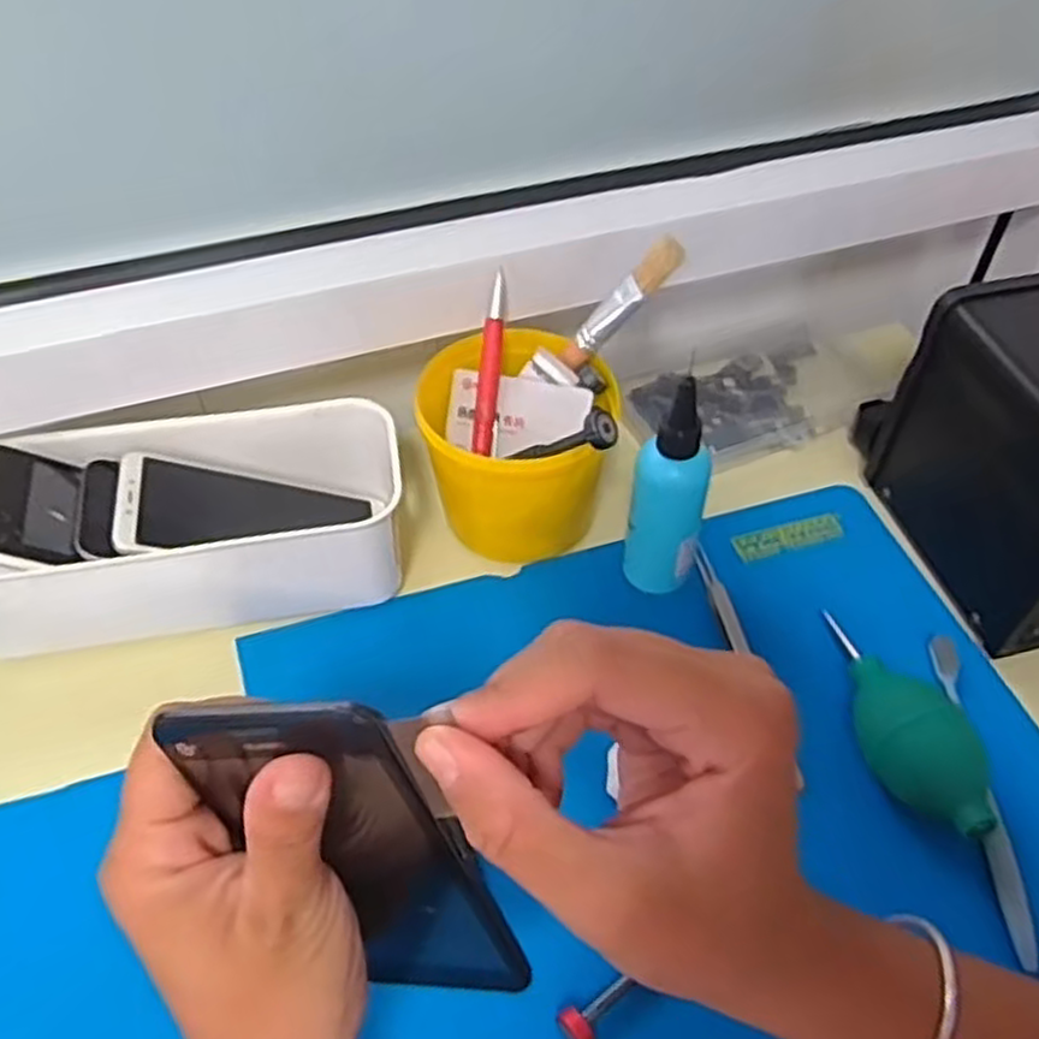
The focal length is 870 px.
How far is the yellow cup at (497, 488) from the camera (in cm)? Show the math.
Endpoints: (514, 326), (514, 564)
Real span: about 13.9 cm
Apparent span = 564 - 326 = 238 px
Depth = focal length * real span / apparent span = 870 * 13.9 / 238 = 50.8 cm
